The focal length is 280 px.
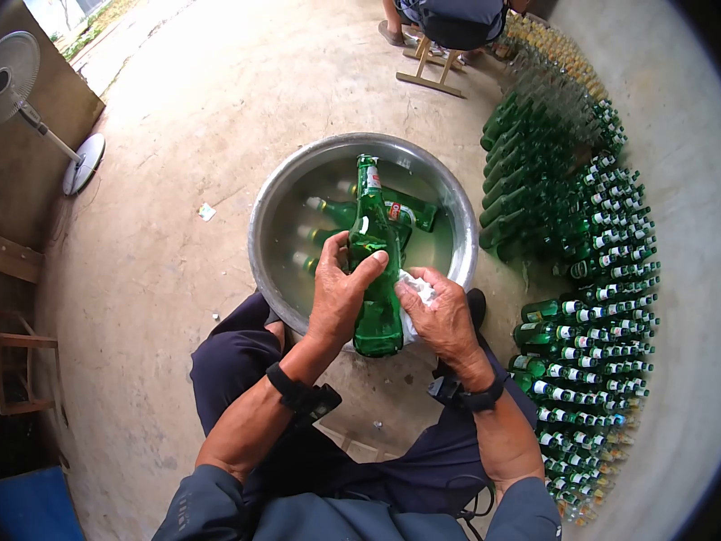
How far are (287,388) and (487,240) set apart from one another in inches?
30.91

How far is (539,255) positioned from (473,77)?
947 millimetres

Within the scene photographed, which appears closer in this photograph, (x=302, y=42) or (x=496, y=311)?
(x=496, y=311)

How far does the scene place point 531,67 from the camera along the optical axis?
833 mm

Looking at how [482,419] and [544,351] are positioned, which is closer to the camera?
[482,419]

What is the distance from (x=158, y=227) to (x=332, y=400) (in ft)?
3.01

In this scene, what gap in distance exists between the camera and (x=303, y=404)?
12.24 inches

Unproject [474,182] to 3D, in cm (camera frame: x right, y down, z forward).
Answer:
(42.2, -32.3, 92.4)

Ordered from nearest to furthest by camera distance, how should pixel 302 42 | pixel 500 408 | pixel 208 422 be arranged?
pixel 500 408, pixel 208 422, pixel 302 42

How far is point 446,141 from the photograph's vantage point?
37.41 inches

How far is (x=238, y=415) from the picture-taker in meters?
0.27

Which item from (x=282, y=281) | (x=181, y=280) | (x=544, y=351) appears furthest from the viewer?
(x=181, y=280)

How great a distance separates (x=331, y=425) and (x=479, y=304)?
57.6 centimetres

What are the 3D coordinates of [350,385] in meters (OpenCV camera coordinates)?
(-0.025, 0.334, 0.759)

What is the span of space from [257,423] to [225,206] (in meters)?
0.78

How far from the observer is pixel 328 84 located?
3.232 feet

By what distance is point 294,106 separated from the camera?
947 millimetres

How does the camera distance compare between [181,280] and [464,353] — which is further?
[181,280]

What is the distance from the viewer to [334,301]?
11.79 inches

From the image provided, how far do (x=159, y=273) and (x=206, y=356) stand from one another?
0.69 meters

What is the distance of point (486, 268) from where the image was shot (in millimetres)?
861

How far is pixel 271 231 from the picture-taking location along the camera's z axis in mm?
560

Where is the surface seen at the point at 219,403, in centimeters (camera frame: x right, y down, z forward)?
(-18.5, 17.8, 30.3)
